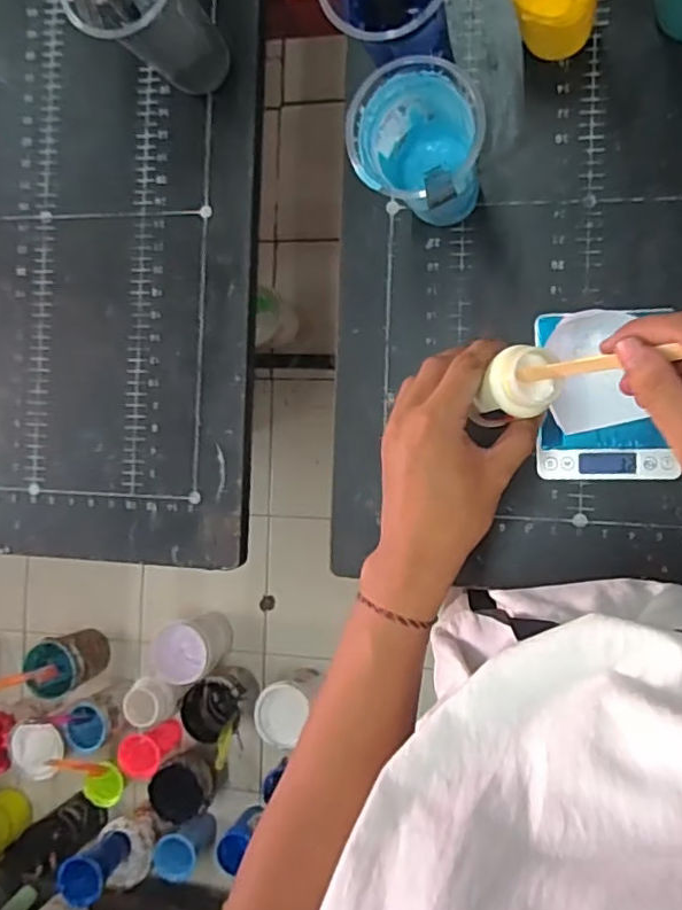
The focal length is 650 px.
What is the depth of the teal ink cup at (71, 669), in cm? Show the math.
Endpoints: (26, 683), (109, 640)
Real size ≈ 20.7 cm
Apparent size = √((109 - 26)² + (683 - 640)²) = 93 px
Depth = focal length · real size / apparent size = 650 · 20.7 / 93 = 144.7 cm
